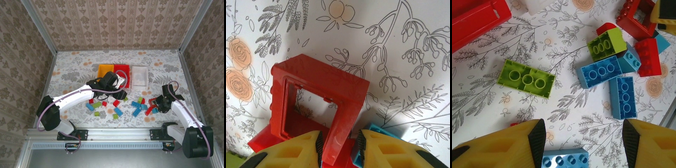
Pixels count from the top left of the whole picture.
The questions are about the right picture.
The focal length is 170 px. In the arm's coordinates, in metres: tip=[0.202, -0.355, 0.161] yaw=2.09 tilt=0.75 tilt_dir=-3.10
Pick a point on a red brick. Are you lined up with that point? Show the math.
Red brick: pixel (648, 57)
Going straight down, the gripper lands at: (541, 111)
Gap right in the picture ≈ 0.169 m
Gap up in the picture ≈ 0.082 m
Picture right, in the arm's axes = (cos(yaw), sin(yaw)) = (cos(2.09), sin(2.09)) = (-0.496, 0.868)
Picture up, in the arm's axes = (-sin(yaw), cos(yaw)) = (-0.868, -0.496)
Move = gap right * picture right + gap up * picture up = 0.169 * (-0.496, 0.868) + 0.082 * (-0.868, -0.496) = (-0.155, 0.106) m
Target = tip + move = (0.202, -0.355) + (-0.155, 0.106) = (0.047, -0.249) m
Distance to move = sqrt((-0.155)^2 + 0.106^2) = 0.188 m
Lined up (within 0.02 m)? 0.188 >= 0.02, so no
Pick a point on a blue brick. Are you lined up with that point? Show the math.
Blue brick: pixel (564, 160)
Going straight down, the gripper lands at: (541, 111)
Gap right in the picture ≈ 0.027 m
Gap up in the picture ≈ -0.060 m
Picture right, in the arm's axes = (cos(yaw), sin(yaw)) = (cos(2.09), sin(2.09)) = (-0.496, 0.868)
Picture up, in the arm's axes = (-sin(yaw), cos(yaw)) = (-0.868, -0.496)
Move = gap right * picture right + gap up * picture up = 0.027 * (-0.496, 0.868) + (-0.060) * (-0.868, -0.496) = (0.039, 0.053) m
Target = tip + move = (0.202, -0.355) + (0.039, 0.053) = (0.241, -0.302) m
Distance to move = sqrt(0.039^2 + 0.053^2) = 0.066 m
Lined up (within 0.02 m)? 0.066 >= 0.02, so no
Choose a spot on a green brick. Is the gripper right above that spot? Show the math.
Green brick: pixel (526, 78)
Going straight down, the gripper lands at: (541, 111)
Gap right in the picture ≈ -0.023 m
Gap up in the picture ≈ 0.042 m
Picture right, in the arm's axes = (cos(yaw), sin(yaw)) = (cos(2.09), sin(2.09)) = (-0.496, 0.868)
Picture up, in the arm's axes = (-sin(yaw), cos(yaw)) = (-0.868, -0.496)
Move = gap right * picture right + gap up * picture up = -0.023 * (-0.496, 0.868) + 0.042 * (-0.868, -0.496) = (-0.025, -0.041) m
Target = tip + move = (0.202, -0.355) + (-0.025, -0.041) = (0.177, -0.396) m
Distance to move = sqrt((-0.025)^2 + (-0.041)^2) = 0.048 m
Lined up (within 0.02 m)? 0.048 >= 0.02, so no
